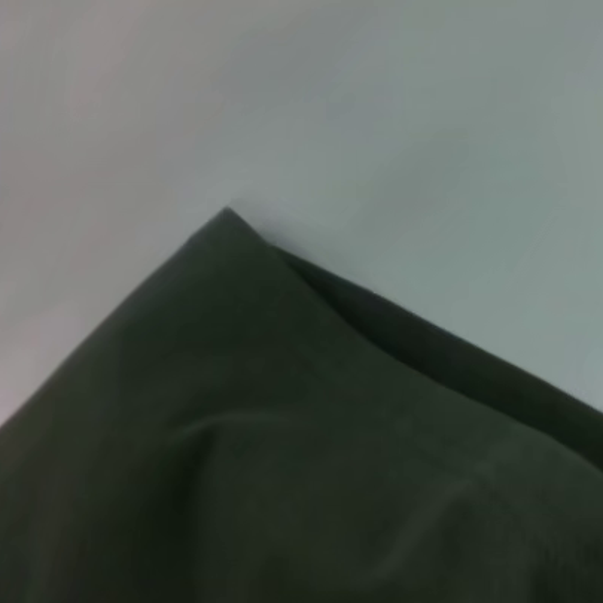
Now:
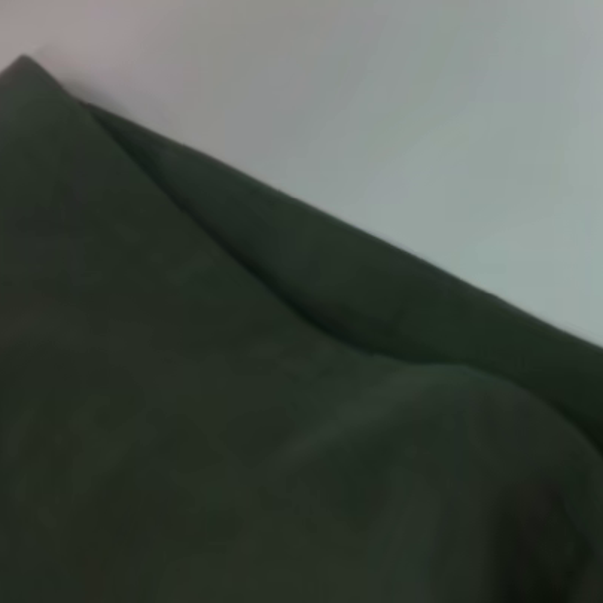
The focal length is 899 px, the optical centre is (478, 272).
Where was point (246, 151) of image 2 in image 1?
[412, 292]
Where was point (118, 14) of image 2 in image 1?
[310, 170]
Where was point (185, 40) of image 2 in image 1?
[364, 195]
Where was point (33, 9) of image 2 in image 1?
[241, 163]
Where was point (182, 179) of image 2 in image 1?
[359, 315]
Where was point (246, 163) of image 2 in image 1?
[411, 302]
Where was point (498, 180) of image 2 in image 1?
out of view
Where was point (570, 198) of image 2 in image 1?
out of view
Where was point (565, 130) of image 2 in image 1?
out of view
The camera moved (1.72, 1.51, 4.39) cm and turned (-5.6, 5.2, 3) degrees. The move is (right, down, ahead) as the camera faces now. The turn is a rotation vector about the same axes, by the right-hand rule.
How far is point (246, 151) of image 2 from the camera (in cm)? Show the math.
In image 1: (412, 292)
Lens distortion: small
Without the rotation = (412, 292) rotated by (5.6, -5.2, -3) degrees = (328, 209)
Parallax in x = 328 − 246 = 82 px
Pixels from centre = 328 − 478 = -150 px
Depth = (focal length × move right − pixels from centre × move ahead) ÷ parallax = (899 × 1.72 − (-150) × 4.39) ÷ 82 = (1546.28 − (-658.5)) ÷ 82 = 2204.78 ÷ 82 = 26.9 cm
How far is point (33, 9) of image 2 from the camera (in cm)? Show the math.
In image 1: (241, 163)
Lens distortion: too large to triangulate
Depth by eye ≈ 30.3 cm
